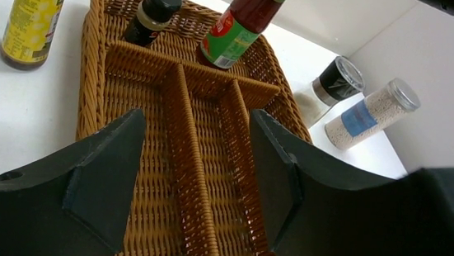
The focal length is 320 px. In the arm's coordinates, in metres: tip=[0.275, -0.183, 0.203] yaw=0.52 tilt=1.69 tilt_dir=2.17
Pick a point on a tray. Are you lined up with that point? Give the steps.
Tray: at (86, 84)
Where the gripper would land if lowered straight down: (70, 245)
Offset right in the image ≈ -0.038 m (measured parallel to the ground, though from here the point appears right of the landing spot)
Offset up in the image ≈ 0.112 m
Image right, in the arm's axes = (cos(yaw), sin(yaw)) = (cos(0.52), sin(0.52)) = (0.868, 0.497)
Image up, in the arm's axes = (-sin(yaw), cos(yaw)) = (-0.497, 0.868)
Move = offset right * image right + offset up * image up = -0.038 * (0.868, 0.497) + 0.112 * (-0.497, 0.868) = (-0.089, 0.078) m
Goal = tip + move = (0.275, -0.183) + (-0.089, 0.078) = (0.186, -0.105) m
Length of the move = sqrt((-0.089)^2 + 0.078^2) = 0.118 m
Lined up (within 0.02 m)? 0.118 >= 0.02, so no
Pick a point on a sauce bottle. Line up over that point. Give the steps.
Sauce bottle: at (236, 30)
Where the gripper would land if lowered straight down: (70, 245)
Offset right in the image ≈ 0.089 m
Offset up in the image ≈ 0.221 m
Image right, in the arm's axes = (cos(yaw), sin(yaw)) = (cos(0.52), sin(0.52)) = (0.868, 0.497)
Image up, in the arm's axes = (-sin(yaw), cos(yaw)) = (-0.497, 0.868)
Move = offset right * image right + offset up * image up = 0.089 * (0.868, 0.497) + 0.221 * (-0.497, 0.868) = (-0.033, 0.236) m
Goal = tip + move = (0.275, -0.183) + (-0.033, 0.236) = (0.242, 0.053) m
Length of the move = sqrt((-0.033)^2 + 0.236^2) = 0.238 m
Lined up before the move (within 0.02 m)? 0.238 >= 0.02, so no
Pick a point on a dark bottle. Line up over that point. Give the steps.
Dark bottle: at (152, 14)
Where the gripper would land if lowered straight down: (70, 245)
Offset right in the image ≈ -0.006 m (measured parallel to the ground, though from here the point appears right of the landing spot)
Offset up in the image ≈ 0.211 m
Image right, in the arm's axes = (cos(yaw), sin(yaw)) = (cos(0.52), sin(0.52)) = (0.868, 0.497)
Image up, in the arm's axes = (-sin(yaw), cos(yaw)) = (-0.497, 0.868)
Move = offset right * image right + offset up * image up = -0.006 * (0.868, 0.497) + 0.211 * (-0.497, 0.868) = (-0.110, 0.180) m
Goal = tip + move = (0.275, -0.183) + (-0.110, 0.180) = (0.165, -0.003) m
Length of the move = sqrt((-0.110)^2 + 0.180^2) = 0.211 m
Lined up before the move (within 0.02 m)? 0.211 >= 0.02, so no
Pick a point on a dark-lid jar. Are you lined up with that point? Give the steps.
Dark-lid jar: at (340, 79)
Where the gripper would land if lowered straight down: (70, 245)
Offset right in the image ≈ 0.270 m
Offset up in the image ≈ 0.238 m
Image right, in the arm's axes = (cos(yaw), sin(yaw)) = (cos(0.52), sin(0.52)) = (0.868, 0.497)
Image up, in the arm's axes = (-sin(yaw), cos(yaw)) = (-0.497, 0.868)
Move = offset right * image right + offset up * image up = 0.270 * (0.868, 0.497) + 0.238 * (-0.497, 0.868) = (0.116, 0.341) m
Goal = tip + move = (0.275, -0.183) + (0.116, 0.341) = (0.391, 0.158) m
Length of the move = sqrt(0.116^2 + 0.341^2) = 0.360 m
Lined up (within 0.02 m)? 0.360 >= 0.02, so no
